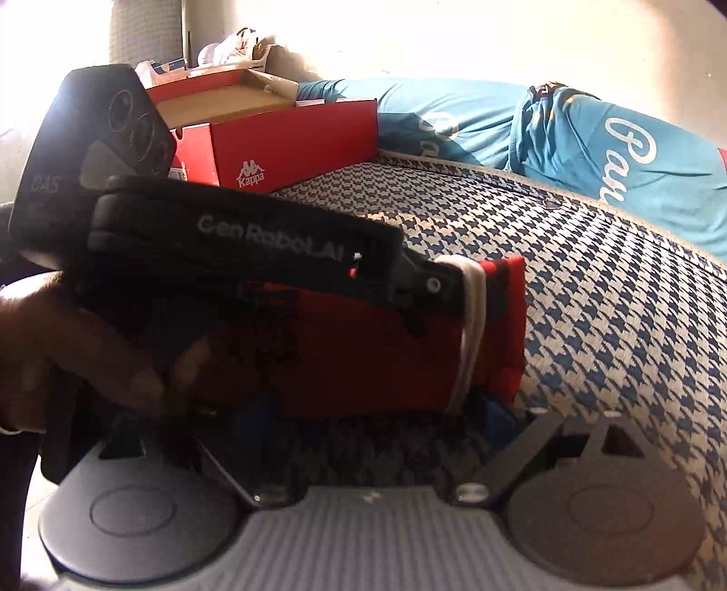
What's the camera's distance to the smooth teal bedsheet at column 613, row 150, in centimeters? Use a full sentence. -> The smooth teal bedsheet at column 613, row 150 appears at a camera distance of 35.6 centimeters.
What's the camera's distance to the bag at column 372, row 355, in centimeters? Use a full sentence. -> The bag at column 372, row 355 appears at a camera distance of 14.6 centimeters.
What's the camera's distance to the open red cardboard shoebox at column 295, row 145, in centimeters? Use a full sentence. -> The open red cardboard shoebox at column 295, row 145 appears at a camera distance of 48.0 centimeters.
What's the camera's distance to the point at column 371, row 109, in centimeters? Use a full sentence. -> The point at column 371, row 109 appears at a camera distance of 57.2 centimeters.
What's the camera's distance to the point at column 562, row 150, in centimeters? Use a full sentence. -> The point at column 562, row 150 appears at a camera distance of 41.2 centimeters.
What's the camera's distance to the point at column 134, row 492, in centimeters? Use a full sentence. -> The point at column 134, row 492 appears at a camera distance of 5.1 centimeters.
